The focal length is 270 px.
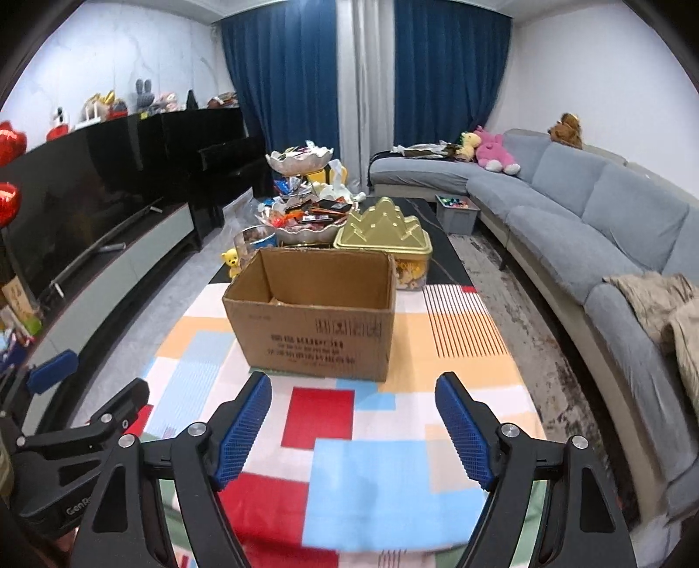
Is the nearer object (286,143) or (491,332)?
(491,332)

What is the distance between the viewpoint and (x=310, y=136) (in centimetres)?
232.2

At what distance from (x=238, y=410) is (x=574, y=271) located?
3.438ft

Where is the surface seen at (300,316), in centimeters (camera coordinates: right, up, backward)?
(-6.7, -1.9, -33.4)

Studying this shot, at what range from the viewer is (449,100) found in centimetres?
206.7

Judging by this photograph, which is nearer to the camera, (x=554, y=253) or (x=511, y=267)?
(x=554, y=253)

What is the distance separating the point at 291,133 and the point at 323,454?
9.159 ft

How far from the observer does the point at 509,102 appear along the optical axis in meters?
1.945

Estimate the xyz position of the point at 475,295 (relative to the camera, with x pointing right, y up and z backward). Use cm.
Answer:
(28.5, 1.2, -58.3)

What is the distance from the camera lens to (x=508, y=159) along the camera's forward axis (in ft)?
5.955

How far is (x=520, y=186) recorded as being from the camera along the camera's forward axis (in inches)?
61.46

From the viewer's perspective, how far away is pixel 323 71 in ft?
6.255

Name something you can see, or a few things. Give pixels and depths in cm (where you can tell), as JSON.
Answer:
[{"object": "gold mountain-lidded container", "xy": [382, 232], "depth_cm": 53.8}, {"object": "grey sofa", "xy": [590, 210]}, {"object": "colourful patchwork cloth", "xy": [350, 472], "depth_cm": 29.5}]

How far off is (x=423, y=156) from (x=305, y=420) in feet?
7.215

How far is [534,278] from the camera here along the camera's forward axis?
1.052 metres

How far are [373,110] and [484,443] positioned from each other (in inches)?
114.01

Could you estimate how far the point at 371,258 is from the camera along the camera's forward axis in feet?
1.432

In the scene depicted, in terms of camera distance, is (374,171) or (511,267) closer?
(511,267)
